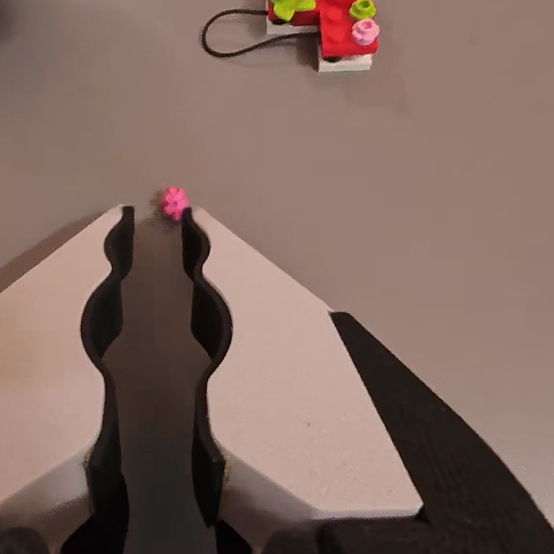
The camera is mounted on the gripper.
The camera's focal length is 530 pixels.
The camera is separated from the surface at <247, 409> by 7.8 centimeters.
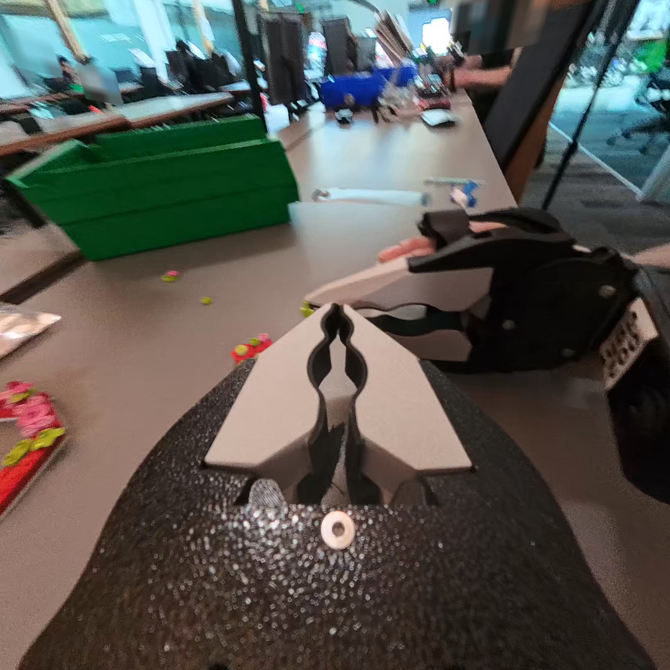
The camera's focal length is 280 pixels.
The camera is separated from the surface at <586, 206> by 216.9 centimeters.
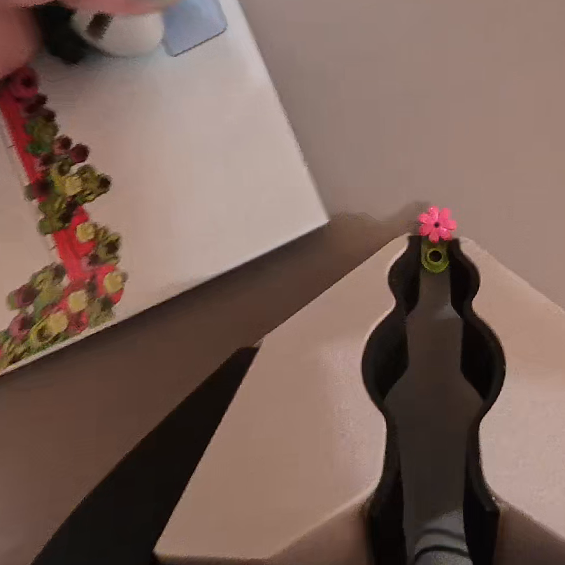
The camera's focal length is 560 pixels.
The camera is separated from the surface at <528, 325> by 9.3 centimeters.
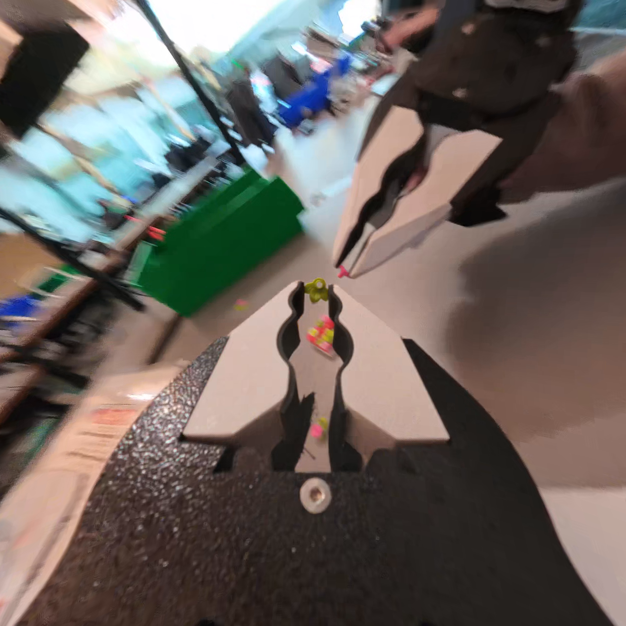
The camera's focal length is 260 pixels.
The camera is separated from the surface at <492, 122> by 13.9 centimeters.
